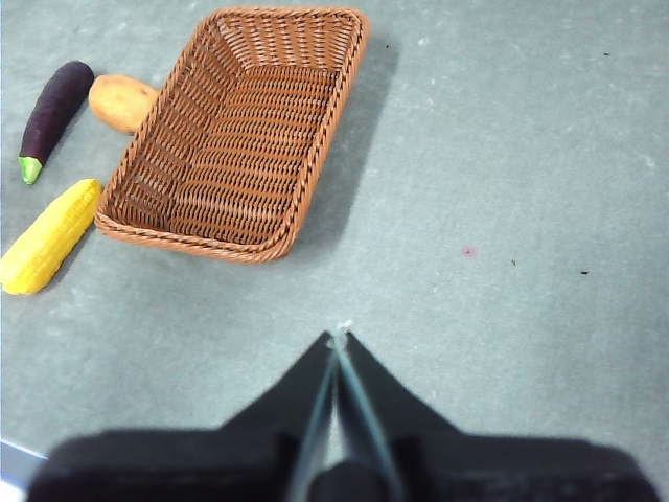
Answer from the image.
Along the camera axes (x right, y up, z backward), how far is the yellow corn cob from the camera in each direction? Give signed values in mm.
[-283, -9, -434]
